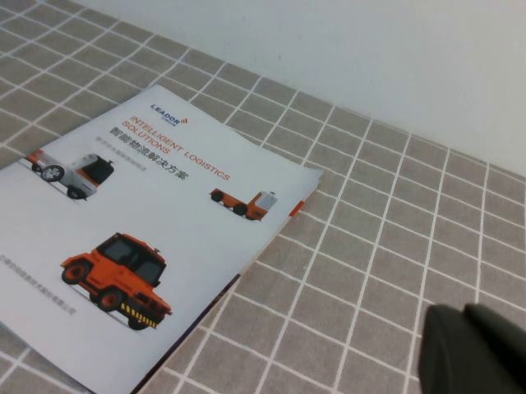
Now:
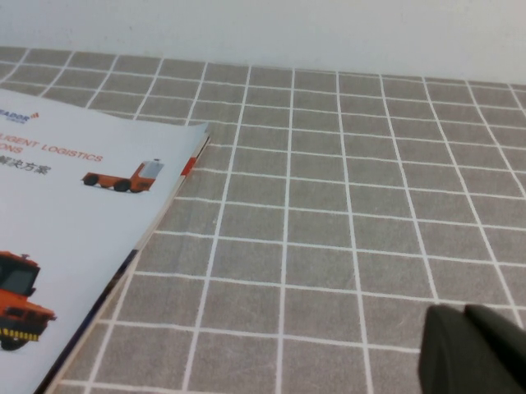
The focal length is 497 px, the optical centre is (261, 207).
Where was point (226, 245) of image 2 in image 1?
[309, 293]
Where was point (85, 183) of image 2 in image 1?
[212, 198]
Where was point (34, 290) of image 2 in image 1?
[159, 283]
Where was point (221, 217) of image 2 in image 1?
[311, 265]
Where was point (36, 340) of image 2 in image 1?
[154, 327]
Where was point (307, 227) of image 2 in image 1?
[380, 299]
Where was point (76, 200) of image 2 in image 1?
[202, 212]
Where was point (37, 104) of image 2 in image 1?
[187, 110]
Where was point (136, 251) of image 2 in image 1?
[239, 275]
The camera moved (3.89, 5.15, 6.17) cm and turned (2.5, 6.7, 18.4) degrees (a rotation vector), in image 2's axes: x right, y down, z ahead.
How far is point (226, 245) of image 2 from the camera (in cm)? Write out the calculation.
In image 1: (309, 293)
Lens distortion: small
With the camera's turn undone = (309, 293) rotated by (-2.5, -6.7, -18.4) degrees = (280, 304)
Disparity in y = 304 - 245 = 59 px
Pixels from centre = 304 - 207 = 97 px
Depth = (focal length × move down - pixels from centre × move ahead) / disparity = (497 × 5.15 - 97 × 6.17) / 59 = (2559.55 - 598.49) / 59 = 1961.06 / 59 = 33.2 cm
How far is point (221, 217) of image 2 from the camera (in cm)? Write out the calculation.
In image 1: (311, 265)
Lens distortion: small
With the camera's turn undone = (311, 265) rotated by (-2.5, -6.7, -18.4) degrees = (273, 277)
Disparity in y = 277 - 217 = 60 px
Pixels from centre = 277 - 207 = 70 px
Depth = (focal length × move down - pixels from centre × move ahead) / disparity = (497 × 5.15 - 70 × 6.17) / 60 = (2559.55 - 431.9) / 60 = 2127.65 / 60 = 35.5 cm
